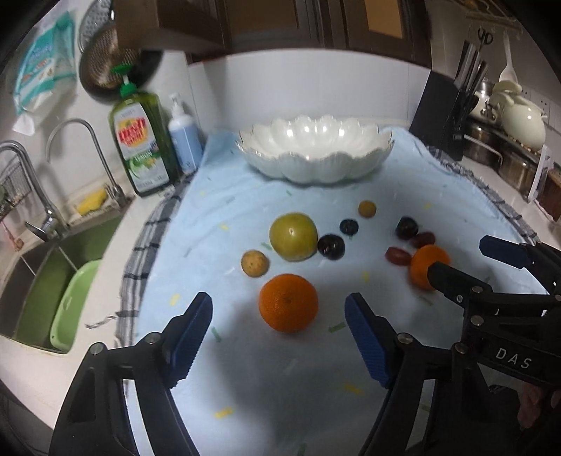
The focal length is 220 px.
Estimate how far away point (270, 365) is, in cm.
14.0
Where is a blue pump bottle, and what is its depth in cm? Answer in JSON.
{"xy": [184, 140], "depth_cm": 37.9}
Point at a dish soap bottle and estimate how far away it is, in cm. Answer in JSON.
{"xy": [142, 140], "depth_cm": 31.8}
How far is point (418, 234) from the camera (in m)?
0.21
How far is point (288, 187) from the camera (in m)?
0.33
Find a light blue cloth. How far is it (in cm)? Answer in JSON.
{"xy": [224, 196], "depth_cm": 32.4}
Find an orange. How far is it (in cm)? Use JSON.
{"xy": [288, 302], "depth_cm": 14.9}
